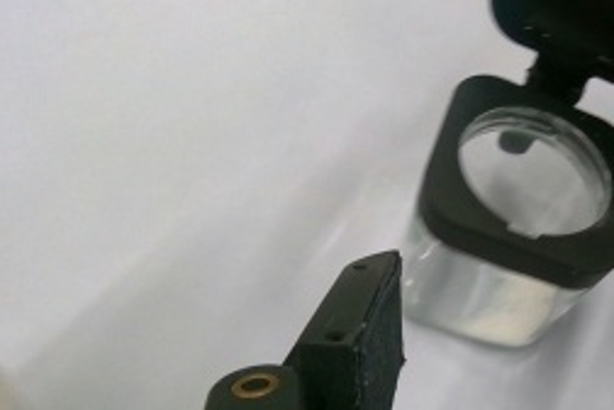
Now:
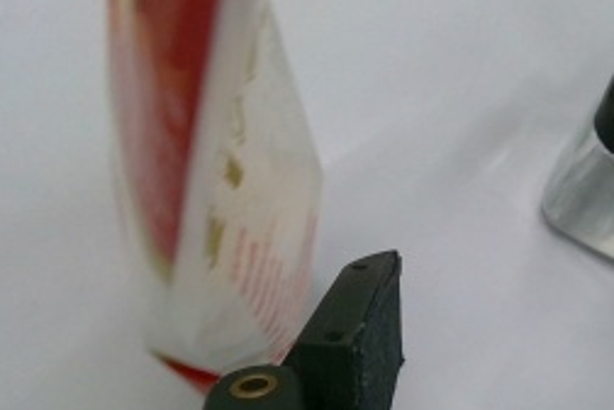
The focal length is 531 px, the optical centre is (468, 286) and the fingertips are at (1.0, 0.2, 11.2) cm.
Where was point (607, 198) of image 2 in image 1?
[459, 287]
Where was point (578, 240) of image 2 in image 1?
[441, 326]
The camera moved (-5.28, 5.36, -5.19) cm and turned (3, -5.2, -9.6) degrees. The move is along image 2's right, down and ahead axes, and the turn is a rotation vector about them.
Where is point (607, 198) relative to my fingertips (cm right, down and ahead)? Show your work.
Match in image 1: (459, 287)
Lens distortion: small
Without the rotation = (459, 287) rotated by (-3, 5.2, 9.6) degrees = (505, 317)
Parallax in y = 317 - 198 = 119 px
Pixels from centre = 317 - 286 = 31 px
Depth = (focal length * move down - pixels from centre * move ahead) / parallax = (531 * 5.36 - 31 * (-5.19)) / 119 = (2846.16 - (-160.89)) / 119 = 3007.05 / 119 = 25.3 cm
Right of the camera = (x - centre x) * depth / focal length = (607 - 468) * 25.3 / 531 = 6.6 cm
Down from the camera = (y - centre y) * depth / focal length = (198 - 286) * 25.3 / 531 = -4.2 cm
From the fingertips = (right, down, depth) - fingertips = (6.6, -4.2, 25.3) - (1.0, 0.2, 11.2) = (5.6, -4.4, 14.1) cm
Would closing now pinch that exact spot? no
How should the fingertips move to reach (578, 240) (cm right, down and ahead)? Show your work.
Match in image 1: (441, 326)
Lens distortion: small
Without the rotation = (441, 326) rotated by (-3, 5.2, 9.6) degrees = (480, 353)
Parallax in y = 353 - 240 = 113 px
Pixels from centre = 353 - 286 = 67 px
Depth = (focal length * move down - pixels from centre * move ahead) / parallax = (531 * 5.36 - 67 * (-5.19)) / 113 = (2846.16 - (-347.73)) / 113 = 3193.89 / 113 = 28.3 cm
Right of the camera = (x - centre x) * depth / focal length = (578 - 468) * 28.3 / 531 = 5.9 cm
Down from the camera = (y - centre y) * depth / focal length = (240 - 286) * 28.3 / 531 = -2.5 cm
From the fingertips = (right, down, depth) - fingertips = (5.9, -2.5, 28.3) - (1.0, 0.2, 11.2) = (4.9, -2.7, 17.1) cm
Would closing now pinch that exact spot? no
